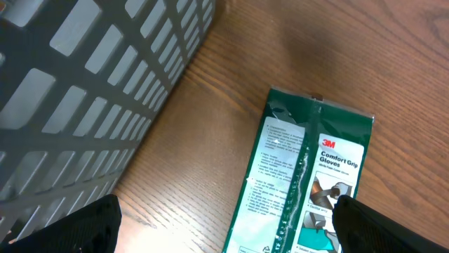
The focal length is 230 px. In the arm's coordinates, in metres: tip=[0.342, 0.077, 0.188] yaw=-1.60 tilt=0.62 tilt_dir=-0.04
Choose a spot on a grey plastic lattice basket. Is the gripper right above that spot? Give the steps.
Grey plastic lattice basket: at (83, 83)
Where the gripper would land: (223, 178)
Offset right in the picture ≈ -0.077 m
Offset up in the picture ≈ 0.060 m
Picture right, in the arm's axes = (cos(yaw), sin(yaw)) = (cos(-1.60), sin(-1.60)) = (-0.029, -1.000)
Picture up, in the arm's axes = (-sin(yaw), cos(yaw)) = (1.000, -0.029)
Move = offset right * picture right + offset up * picture up = -0.077 * (-0.029, -1.000) + 0.060 * (1.000, -0.029) = (0.062, 0.075) m
Goal = tip + move = (0.342, 0.077) + (0.062, 0.075) = (0.404, 0.152) m
Distance to move = sqrt(0.062^2 + 0.075^2) = 0.097 m
Lined up (within 0.02 m)? 0.097 >= 0.02, so no
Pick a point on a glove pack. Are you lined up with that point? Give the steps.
Glove pack: at (308, 175)
Where the gripper would land: (223, 178)
Offset right in the picture ≈ 0.102 m
Offset up in the picture ≈ 0.006 m
Picture right, in the arm's axes = (cos(yaw), sin(yaw)) = (cos(-1.60), sin(-1.60)) = (-0.029, -1.000)
Picture up, in the arm's axes = (-sin(yaw), cos(yaw)) = (1.000, -0.029)
Move = offset right * picture right + offset up * picture up = 0.102 * (-0.029, -1.000) + 0.006 * (1.000, -0.029) = (0.003, -0.102) m
Goal = tip + move = (0.342, 0.077) + (0.003, -0.102) = (0.345, -0.025) m
Distance to move = sqrt(0.003^2 + (-0.102)^2) = 0.102 m
Lined up (within 0.02 m)? 0.102 >= 0.02, so no
